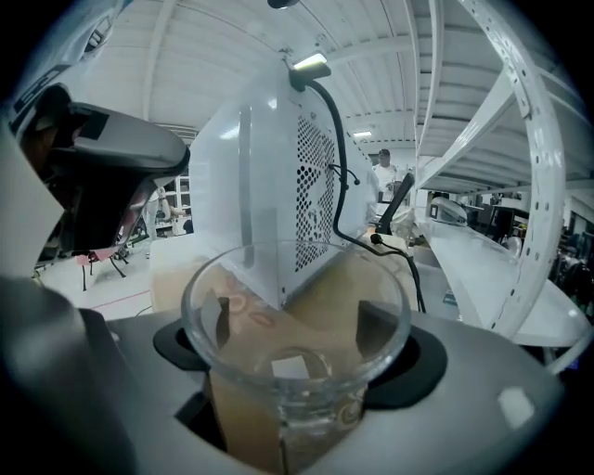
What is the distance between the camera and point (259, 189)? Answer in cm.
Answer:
11.3cm
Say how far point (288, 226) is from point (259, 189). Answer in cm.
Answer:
4.1cm
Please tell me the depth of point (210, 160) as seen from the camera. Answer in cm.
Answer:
17.0cm
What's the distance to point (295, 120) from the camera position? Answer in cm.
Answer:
10.1cm
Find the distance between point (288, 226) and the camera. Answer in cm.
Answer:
12.6cm
